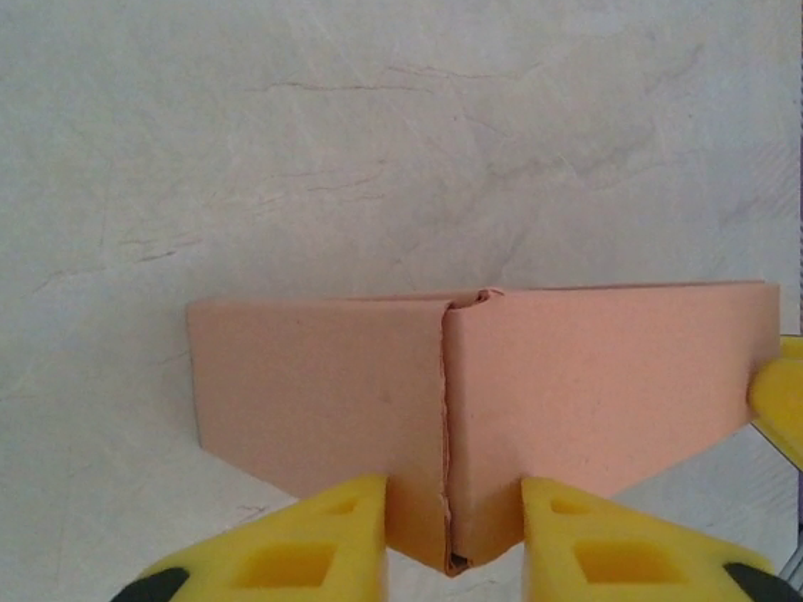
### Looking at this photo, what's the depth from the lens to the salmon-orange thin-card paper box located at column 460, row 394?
It's roughly 8.2 cm from the lens.

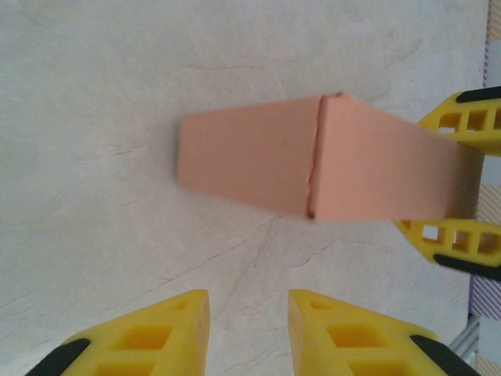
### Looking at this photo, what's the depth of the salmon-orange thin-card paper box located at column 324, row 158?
It's roughly 9.7 cm from the lens.

